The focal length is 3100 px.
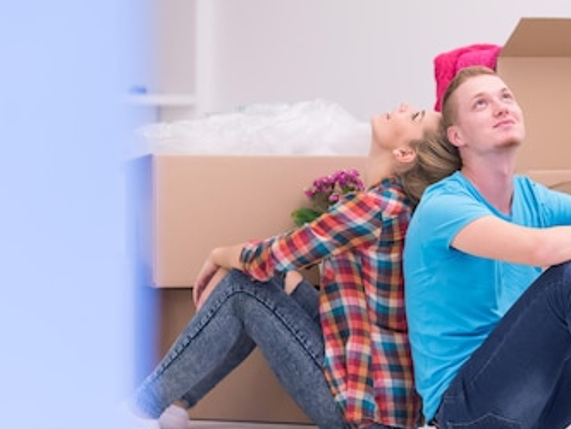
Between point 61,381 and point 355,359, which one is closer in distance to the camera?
point 61,381

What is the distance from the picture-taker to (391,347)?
516 centimetres

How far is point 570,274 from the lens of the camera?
4452mm

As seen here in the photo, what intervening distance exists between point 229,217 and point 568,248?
1.37 meters

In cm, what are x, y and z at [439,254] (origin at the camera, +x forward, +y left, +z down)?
(484, -24, 6)

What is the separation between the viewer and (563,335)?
4.54m

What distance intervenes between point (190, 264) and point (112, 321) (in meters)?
3.91

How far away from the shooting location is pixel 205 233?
5.76 m

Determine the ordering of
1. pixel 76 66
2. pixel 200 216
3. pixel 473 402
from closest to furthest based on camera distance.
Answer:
1. pixel 76 66
2. pixel 473 402
3. pixel 200 216

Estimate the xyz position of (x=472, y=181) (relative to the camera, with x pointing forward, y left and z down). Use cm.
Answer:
(493, -30, -5)

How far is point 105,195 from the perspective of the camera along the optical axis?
5.95 feet

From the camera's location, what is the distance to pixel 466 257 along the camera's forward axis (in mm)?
4856

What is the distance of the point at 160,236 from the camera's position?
5.75m

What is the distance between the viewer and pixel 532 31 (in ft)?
18.7

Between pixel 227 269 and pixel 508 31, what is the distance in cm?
426

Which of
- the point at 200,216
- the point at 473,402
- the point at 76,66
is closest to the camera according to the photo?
the point at 76,66

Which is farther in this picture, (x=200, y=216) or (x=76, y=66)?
(x=200, y=216)

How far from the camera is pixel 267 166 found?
5.78 meters

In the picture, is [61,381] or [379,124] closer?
[61,381]

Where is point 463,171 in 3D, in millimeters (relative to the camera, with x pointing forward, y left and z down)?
(4962, -286, -69)

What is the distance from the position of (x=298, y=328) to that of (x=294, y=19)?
197 inches

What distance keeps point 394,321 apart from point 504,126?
0.54m

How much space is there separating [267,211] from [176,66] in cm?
455
